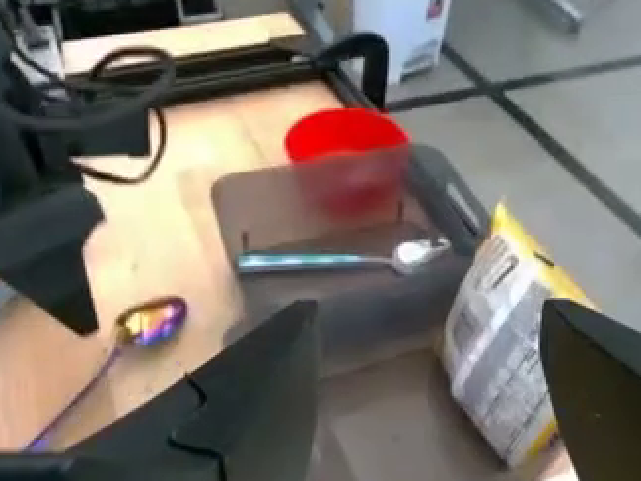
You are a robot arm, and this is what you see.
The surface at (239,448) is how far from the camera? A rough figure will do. Around 6cm.
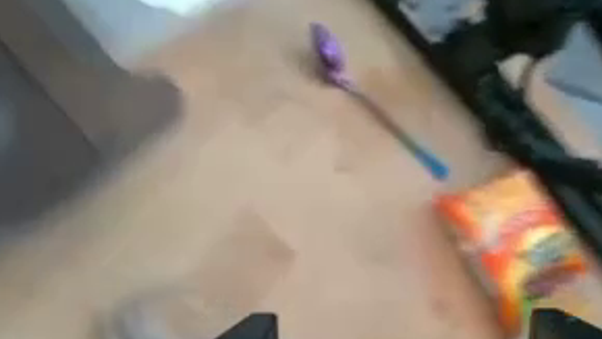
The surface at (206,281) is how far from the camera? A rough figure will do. Around 40cm.
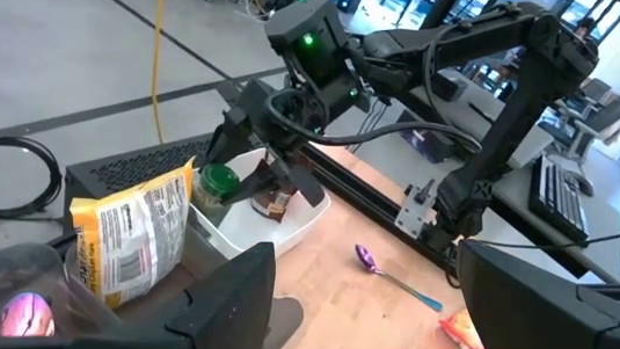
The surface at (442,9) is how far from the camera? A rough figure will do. Around 100cm.
